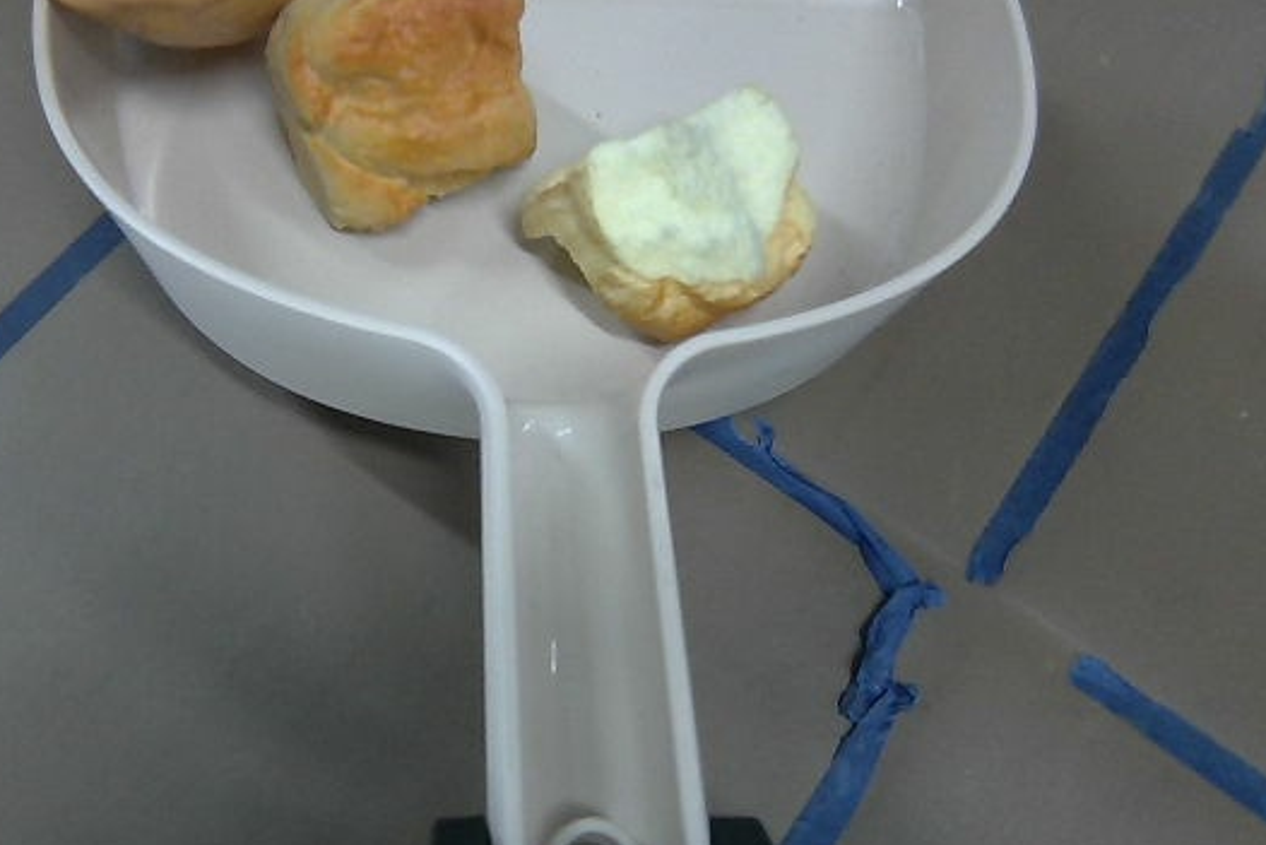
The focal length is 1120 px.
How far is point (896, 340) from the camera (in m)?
0.305
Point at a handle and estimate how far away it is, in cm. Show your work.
Location: (590, 716)
Endpoints: (487, 744), (694, 732)
Apparent size = sqrt((694 - 487)**2 + (744 - 732)**2) = 207 px
Physical size ~ 2.7 cm
Depth = focal length * physical size / apparent size = 1120 * 2.7 / 207 = 14.6 cm
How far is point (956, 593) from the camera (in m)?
0.279
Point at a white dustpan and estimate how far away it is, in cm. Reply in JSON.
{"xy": [547, 371], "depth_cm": 26.0}
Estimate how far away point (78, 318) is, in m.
0.299
